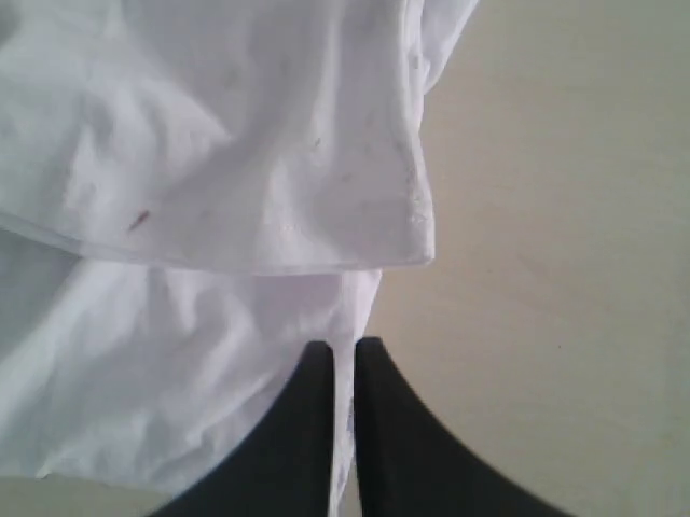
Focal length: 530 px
What is the distance between the camera and the white cloth at [217, 162] in inches?
Answer:
8.2 inches
Can you tell how far the spot at pixel [175, 265] is from the camera in inches?
Answer:
8.1 inches
What distance is the spot at pixel [577, 438] from the camera at in inches?
Answer:
8.4 inches
Depth of the spot at pixel [561, 416] from the viewer in inches?
Answer:
8.4 inches
Tell me the distance between the camera and the spot at pixel [88, 72]. Give it in inches.
Answer:
8.2 inches
Could you estimate how far the spot at pixel [452, 402] is from the camera in inches?
Answer:
8.4 inches
How far away from the viewer does the spot at pixel [73, 424] sit in inches?
Answer:
8.2 inches
How far is the spot at pixel [98, 336] from me, looking through this camera in inches?
Answer:
8.3 inches
